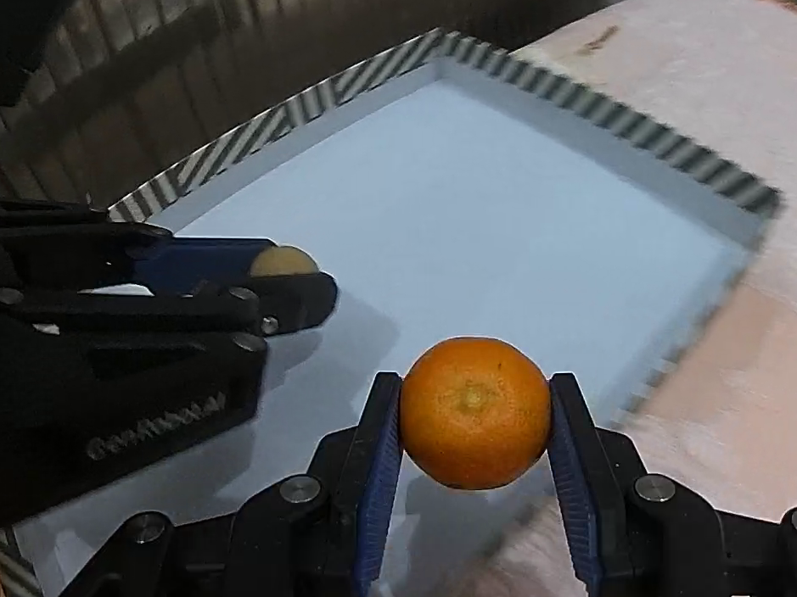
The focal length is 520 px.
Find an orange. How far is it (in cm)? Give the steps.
Pixel: (472, 398)
Edges: (474, 337), (474, 489)
Apparent size = 489 - 337 = 152 px
True size ~ 3.3 cm
Distance = focal length * true size / apparent size = 520 * 3.3 / 152 = 11.3 cm
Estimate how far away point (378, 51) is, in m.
0.452
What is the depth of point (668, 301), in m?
0.205
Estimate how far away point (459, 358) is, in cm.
11.0
